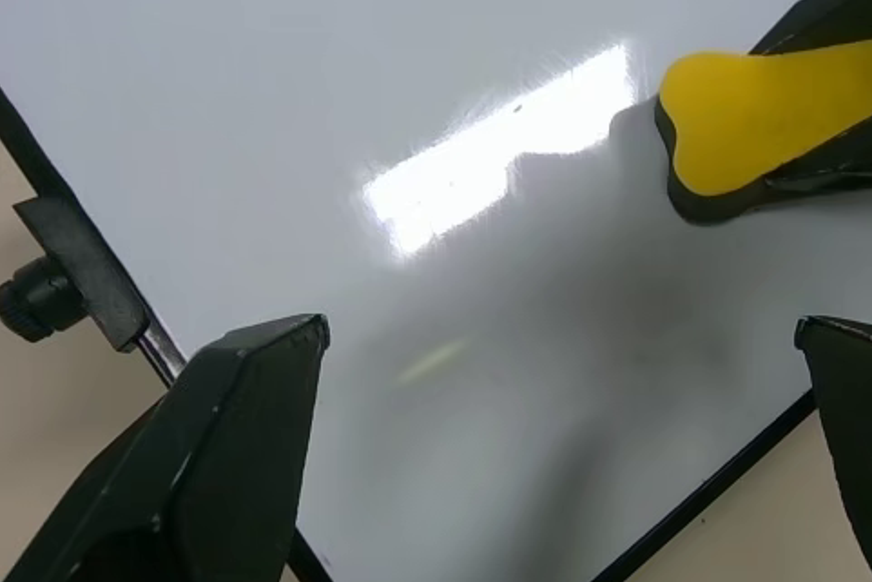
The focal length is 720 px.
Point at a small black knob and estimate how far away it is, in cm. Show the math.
Pixel: (38, 303)
Endpoints: (5, 323), (70, 280)
Apparent size = √((70 - 5)² + (323 - 280)²) = 78 px
True size ≈ 1.2 cm
Distance = focal length × true size / apparent size = 720 × 1.2 / 78 = 11.1 cm
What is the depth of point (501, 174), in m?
0.15
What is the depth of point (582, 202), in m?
0.15
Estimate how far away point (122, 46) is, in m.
0.13
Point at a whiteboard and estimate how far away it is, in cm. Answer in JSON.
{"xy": [339, 80], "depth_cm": 14.2}
